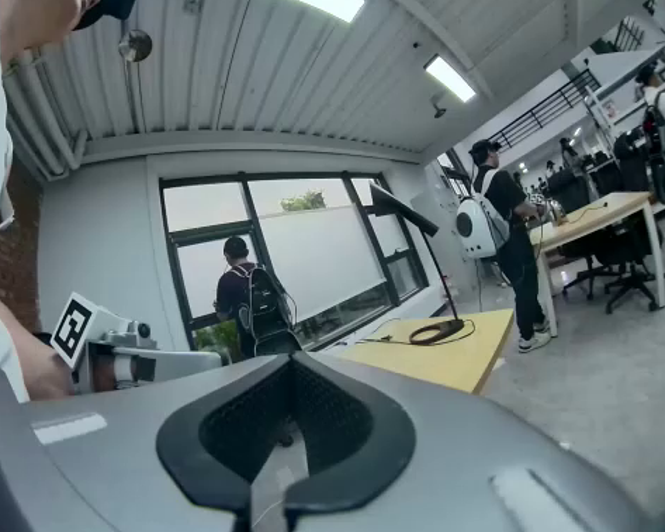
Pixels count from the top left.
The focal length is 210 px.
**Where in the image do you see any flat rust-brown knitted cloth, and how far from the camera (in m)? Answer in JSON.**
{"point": null, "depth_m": null}

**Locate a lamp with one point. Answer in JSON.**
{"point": [407, 213]}

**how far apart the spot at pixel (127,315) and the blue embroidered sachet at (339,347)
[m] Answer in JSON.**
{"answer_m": null}

